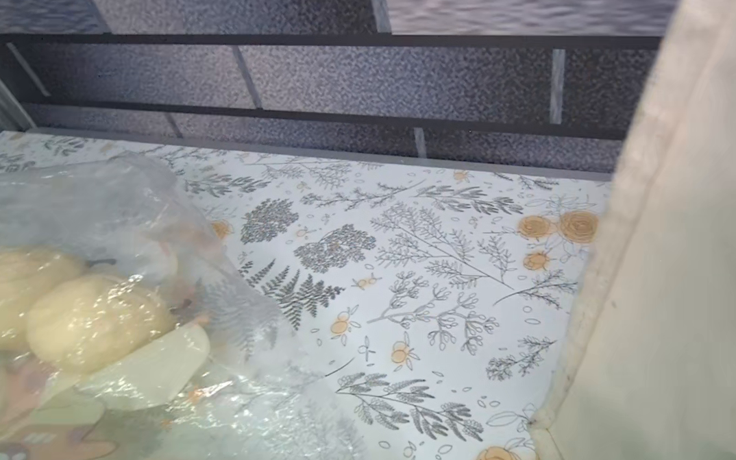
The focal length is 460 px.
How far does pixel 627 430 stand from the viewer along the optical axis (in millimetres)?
174

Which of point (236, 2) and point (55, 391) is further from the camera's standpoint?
point (236, 2)

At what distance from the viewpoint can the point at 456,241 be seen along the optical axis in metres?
0.41

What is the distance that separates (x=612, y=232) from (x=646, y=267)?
0.76 inches

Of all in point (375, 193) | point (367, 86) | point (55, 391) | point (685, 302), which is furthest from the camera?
point (367, 86)

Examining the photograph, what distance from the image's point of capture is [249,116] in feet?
2.09

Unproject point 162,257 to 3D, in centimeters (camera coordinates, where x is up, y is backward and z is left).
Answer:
(-2.7, -48.5, 19.0)

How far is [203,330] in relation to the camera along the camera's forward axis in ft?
1.33

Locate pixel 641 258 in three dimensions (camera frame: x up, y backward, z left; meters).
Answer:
(-0.010, -0.153, -0.100)

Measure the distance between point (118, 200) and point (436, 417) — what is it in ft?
1.46

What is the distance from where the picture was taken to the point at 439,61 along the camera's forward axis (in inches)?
18.82

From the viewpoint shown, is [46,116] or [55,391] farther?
[46,116]

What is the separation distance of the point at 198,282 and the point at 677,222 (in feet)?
1.33

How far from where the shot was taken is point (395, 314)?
368 mm

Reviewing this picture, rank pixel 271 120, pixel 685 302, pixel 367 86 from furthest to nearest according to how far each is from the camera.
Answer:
pixel 271 120, pixel 367 86, pixel 685 302

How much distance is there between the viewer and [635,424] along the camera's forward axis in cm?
16.6

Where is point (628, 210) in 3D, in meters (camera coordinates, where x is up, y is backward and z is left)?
(0.007, -0.156, -0.096)

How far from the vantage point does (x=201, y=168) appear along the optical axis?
593mm

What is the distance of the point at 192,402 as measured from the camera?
0.36 m

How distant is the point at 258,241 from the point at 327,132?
7.35 inches

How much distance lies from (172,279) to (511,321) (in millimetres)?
311

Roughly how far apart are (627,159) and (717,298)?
54 mm

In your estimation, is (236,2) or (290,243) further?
(236,2)
